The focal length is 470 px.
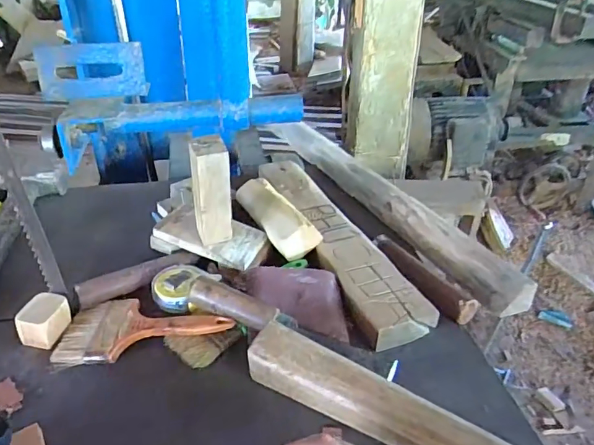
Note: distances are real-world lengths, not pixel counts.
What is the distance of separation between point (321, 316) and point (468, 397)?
160 mm

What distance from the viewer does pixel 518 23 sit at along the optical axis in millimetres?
1714

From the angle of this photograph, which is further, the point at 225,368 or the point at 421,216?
the point at 421,216

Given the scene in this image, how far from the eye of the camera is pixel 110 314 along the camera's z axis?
511 mm

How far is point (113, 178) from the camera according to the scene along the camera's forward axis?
1020 millimetres

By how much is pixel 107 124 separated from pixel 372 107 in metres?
0.99

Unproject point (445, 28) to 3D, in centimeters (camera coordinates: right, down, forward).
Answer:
(63.8, -84.2, 208.8)

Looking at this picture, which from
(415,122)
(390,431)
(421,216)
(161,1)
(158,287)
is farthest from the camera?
(415,122)

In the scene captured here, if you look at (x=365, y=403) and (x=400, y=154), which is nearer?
(x=365, y=403)

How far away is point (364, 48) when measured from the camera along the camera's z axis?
123.4 cm

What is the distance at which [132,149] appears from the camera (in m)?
1.01

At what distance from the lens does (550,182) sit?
83.30 inches

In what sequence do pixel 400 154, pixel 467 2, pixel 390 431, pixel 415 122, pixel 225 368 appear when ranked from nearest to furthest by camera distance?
pixel 390 431, pixel 225 368, pixel 400 154, pixel 415 122, pixel 467 2

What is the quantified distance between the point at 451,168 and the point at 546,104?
3.127 feet

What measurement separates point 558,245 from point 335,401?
6.181 ft

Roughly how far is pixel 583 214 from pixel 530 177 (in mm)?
317

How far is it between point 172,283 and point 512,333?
1449 millimetres

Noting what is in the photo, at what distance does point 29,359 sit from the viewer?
0.47 meters

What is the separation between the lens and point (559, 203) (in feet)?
7.15

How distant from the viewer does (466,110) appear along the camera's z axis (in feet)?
4.99

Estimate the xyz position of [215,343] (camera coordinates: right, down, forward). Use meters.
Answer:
(-0.087, 0.128, 0.486)

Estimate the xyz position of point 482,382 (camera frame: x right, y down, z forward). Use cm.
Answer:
(17.7, 15.5, 46.6)

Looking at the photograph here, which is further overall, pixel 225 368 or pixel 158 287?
pixel 158 287
